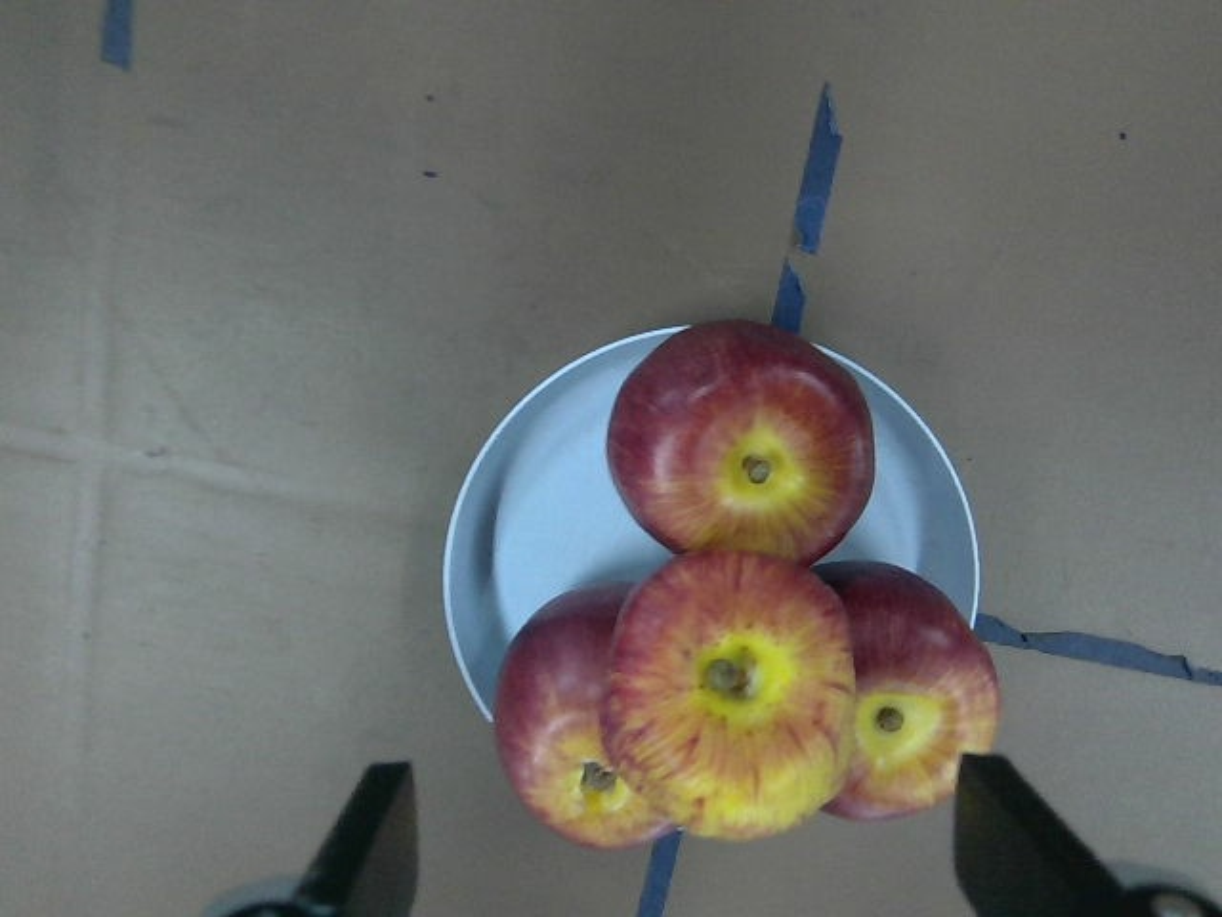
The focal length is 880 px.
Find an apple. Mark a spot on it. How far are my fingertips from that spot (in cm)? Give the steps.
Where the fingertips would meet: at (682, 784), depth ~ 16.0 cm
Apple: at (739, 434), depth ~ 23.7 cm
Ahead = object depth - fingertip depth = 23.7 - 16.0 = 7.7 cm
Right of the fingertips ~ 2.1 cm
Down from the fingertips ~ -6.5 cm
Distance = sqrt(ahead**2 + right**2 + down**2) = sqrt(7.7**2 + 2.1**2 + (-6.5)**2) = 10.3 cm
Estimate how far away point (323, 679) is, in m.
0.331
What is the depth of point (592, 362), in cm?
28.2
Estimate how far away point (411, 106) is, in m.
0.287
